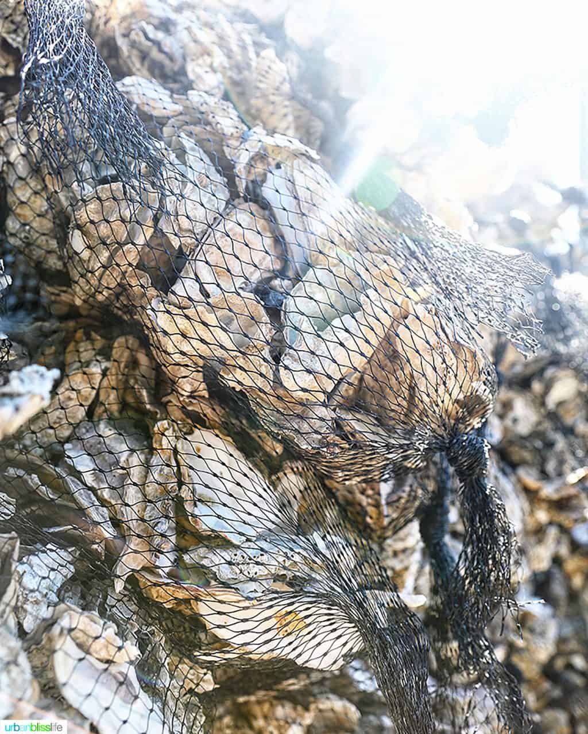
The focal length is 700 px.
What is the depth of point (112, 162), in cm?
50.7
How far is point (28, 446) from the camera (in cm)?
51.1
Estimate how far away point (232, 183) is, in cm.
56.7
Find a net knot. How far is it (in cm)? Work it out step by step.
Location: (468, 455)
Opposite edges: (463, 434), (472, 476)
Size in the image = √((472 − 463)² + (476 − 434)²) = 43 px
Physical size ≈ 3.4 cm
Depth = focal length × physical size ÷ size in the image = 700 × 3.4 ÷ 43 = 55.3 cm
